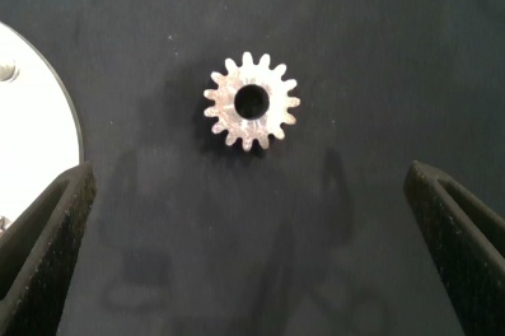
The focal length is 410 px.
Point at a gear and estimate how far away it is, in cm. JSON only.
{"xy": [252, 99], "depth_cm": 20.3}
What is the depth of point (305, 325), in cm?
23.1
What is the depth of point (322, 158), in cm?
21.0
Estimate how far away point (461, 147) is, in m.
0.208
